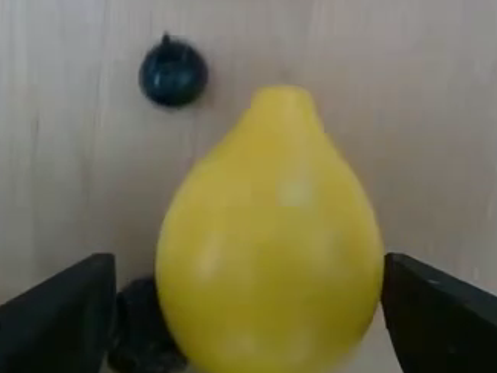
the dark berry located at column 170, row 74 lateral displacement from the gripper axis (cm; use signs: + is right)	-1.8
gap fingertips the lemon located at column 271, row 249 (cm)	2.2
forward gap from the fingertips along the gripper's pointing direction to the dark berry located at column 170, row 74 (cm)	1.4
